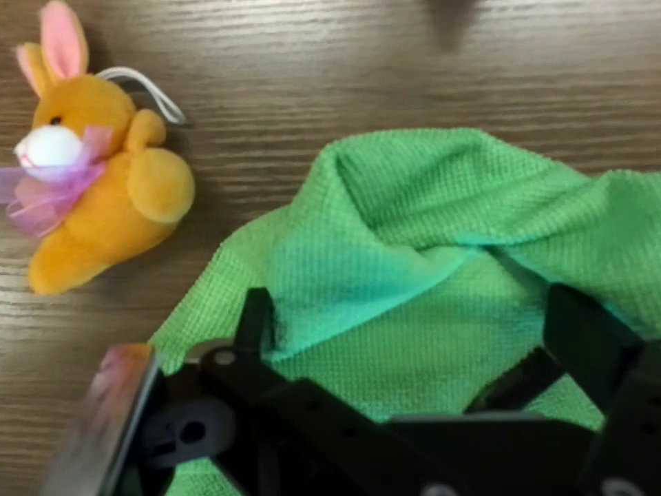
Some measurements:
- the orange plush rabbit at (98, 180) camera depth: 141 mm
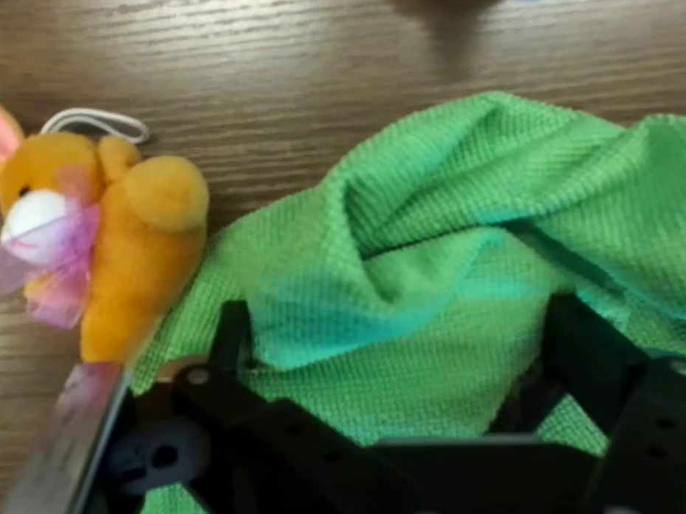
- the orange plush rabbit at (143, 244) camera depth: 128 mm
